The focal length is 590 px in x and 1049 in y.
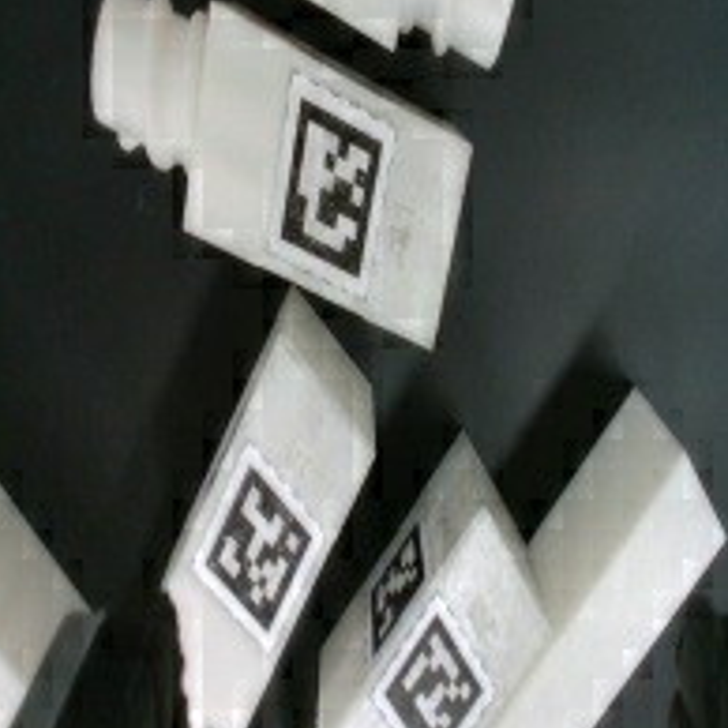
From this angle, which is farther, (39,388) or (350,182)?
(39,388)

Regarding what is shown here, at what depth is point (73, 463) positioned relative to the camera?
183 millimetres

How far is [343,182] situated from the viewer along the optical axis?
14.1cm

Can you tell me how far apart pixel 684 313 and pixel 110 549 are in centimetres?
18.3

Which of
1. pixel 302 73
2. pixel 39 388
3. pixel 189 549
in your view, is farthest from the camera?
pixel 39 388

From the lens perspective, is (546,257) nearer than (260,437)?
No

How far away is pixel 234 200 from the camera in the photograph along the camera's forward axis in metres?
0.141

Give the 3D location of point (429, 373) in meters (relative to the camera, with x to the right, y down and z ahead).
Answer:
(0.020, 0.002, 0.182)

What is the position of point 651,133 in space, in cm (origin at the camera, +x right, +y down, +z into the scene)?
(8.4, -3.8, 17.0)

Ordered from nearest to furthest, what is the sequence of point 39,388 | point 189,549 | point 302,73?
point 302,73, point 189,549, point 39,388

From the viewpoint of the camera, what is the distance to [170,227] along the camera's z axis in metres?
0.172

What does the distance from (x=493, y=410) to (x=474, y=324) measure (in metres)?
0.017

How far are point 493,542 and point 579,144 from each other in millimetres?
70

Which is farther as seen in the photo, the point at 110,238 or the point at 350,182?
the point at 110,238

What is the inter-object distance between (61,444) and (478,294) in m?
0.127

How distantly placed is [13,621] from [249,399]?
7.6cm

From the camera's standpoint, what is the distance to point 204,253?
0.173 m

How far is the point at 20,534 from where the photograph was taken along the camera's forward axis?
17.9 centimetres

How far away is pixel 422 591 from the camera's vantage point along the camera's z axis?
0.163m

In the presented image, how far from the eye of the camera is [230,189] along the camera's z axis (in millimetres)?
140

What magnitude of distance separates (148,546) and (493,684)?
10.7 centimetres

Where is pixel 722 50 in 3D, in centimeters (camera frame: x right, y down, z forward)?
(10.3, -5.1, 16.7)

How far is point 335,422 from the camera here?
15.1 centimetres
